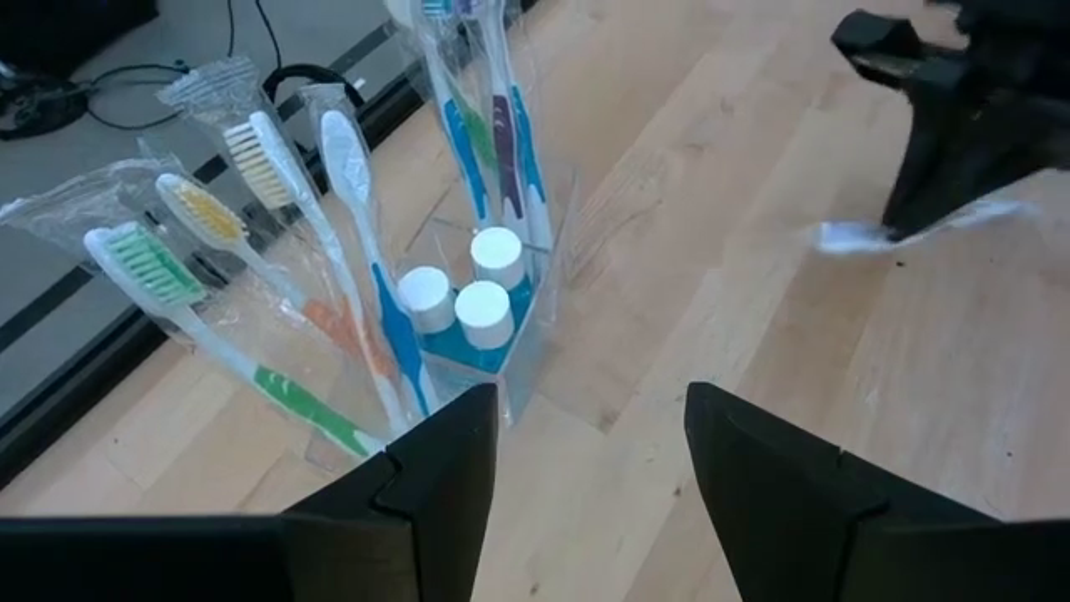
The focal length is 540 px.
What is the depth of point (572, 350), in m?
0.315
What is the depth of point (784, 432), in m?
0.081
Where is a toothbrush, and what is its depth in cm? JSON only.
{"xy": [142, 268], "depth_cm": 14.6}
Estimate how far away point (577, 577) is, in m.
0.256
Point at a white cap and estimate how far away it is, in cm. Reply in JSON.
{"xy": [485, 315], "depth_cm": 21.7}
